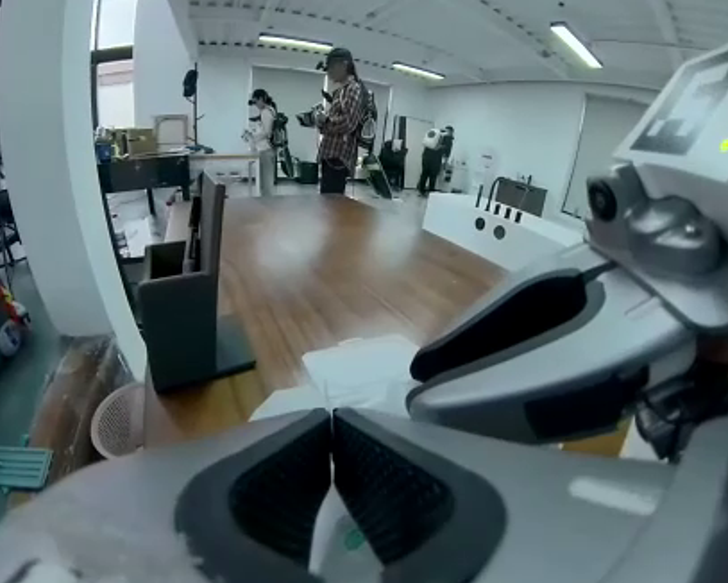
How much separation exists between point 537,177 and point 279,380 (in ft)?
17.588

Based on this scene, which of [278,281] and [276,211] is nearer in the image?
[278,281]

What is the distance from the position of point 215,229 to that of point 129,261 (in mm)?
1446

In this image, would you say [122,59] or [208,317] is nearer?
[208,317]

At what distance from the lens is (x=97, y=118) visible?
10.541 feet

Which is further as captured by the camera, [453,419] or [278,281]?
[278,281]

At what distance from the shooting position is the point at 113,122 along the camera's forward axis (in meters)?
3.400

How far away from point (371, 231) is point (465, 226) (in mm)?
1906

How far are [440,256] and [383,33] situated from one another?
456.7 centimetres

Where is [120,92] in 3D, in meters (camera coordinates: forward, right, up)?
(3.182, -4.685, 3.951)

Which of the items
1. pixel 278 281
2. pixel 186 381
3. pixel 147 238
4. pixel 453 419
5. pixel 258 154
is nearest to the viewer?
pixel 453 419

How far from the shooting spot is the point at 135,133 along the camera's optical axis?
125.13 inches

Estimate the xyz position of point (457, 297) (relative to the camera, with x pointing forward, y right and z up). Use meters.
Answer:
(0.395, 0.136, -0.010)

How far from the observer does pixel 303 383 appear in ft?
0.727

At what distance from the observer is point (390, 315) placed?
33.3 centimetres

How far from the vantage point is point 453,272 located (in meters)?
0.470

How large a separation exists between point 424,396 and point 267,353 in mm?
178

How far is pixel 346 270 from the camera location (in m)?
0.421

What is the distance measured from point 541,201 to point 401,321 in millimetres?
5065

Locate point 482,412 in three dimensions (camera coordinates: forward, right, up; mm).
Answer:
(88, 41, -41)

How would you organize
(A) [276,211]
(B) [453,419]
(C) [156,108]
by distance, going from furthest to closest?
(C) [156,108] → (A) [276,211] → (B) [453,419]

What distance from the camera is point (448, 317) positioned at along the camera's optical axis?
34.5 centimetres

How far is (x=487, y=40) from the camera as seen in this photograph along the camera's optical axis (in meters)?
2.822
